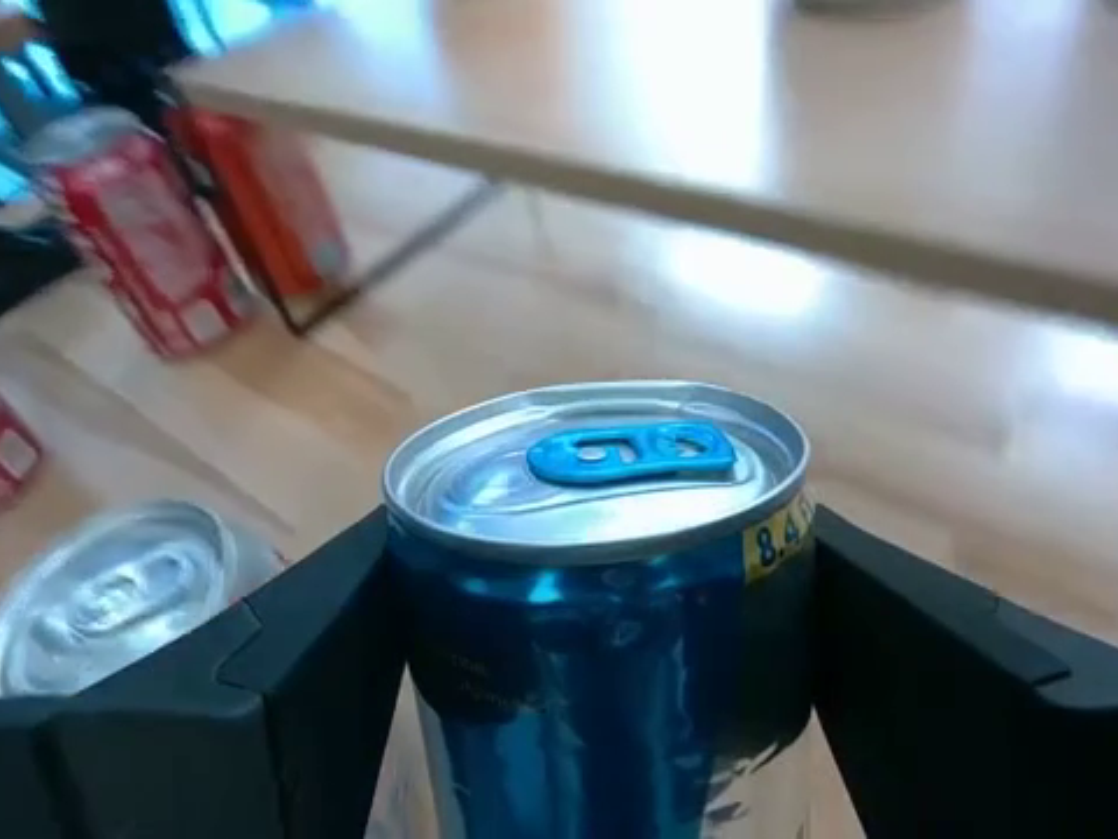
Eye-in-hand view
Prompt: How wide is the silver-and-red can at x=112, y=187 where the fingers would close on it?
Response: 6.0 centimetres

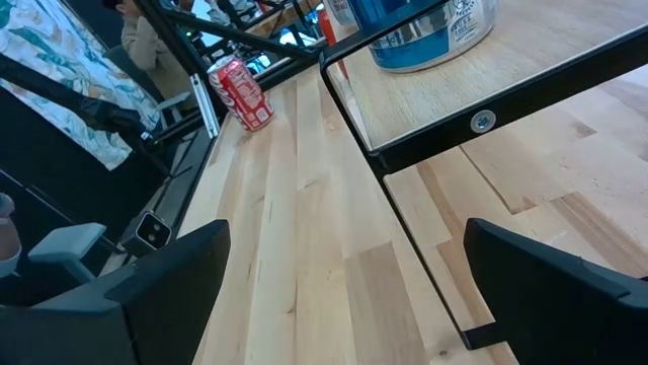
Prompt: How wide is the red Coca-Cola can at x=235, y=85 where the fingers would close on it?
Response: 6.6 centimetres

